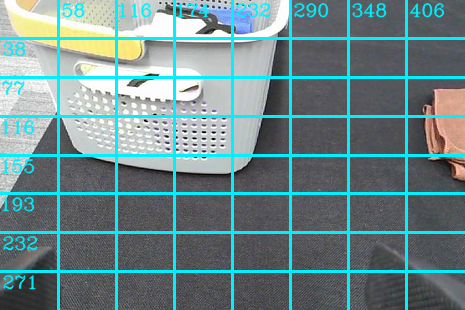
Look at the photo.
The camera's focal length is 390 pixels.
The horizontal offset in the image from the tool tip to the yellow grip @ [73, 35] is 11.2 cm to the left.
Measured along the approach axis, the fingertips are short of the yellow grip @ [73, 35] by 24.3 cm.
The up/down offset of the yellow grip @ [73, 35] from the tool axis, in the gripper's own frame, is 6.3 cm up.
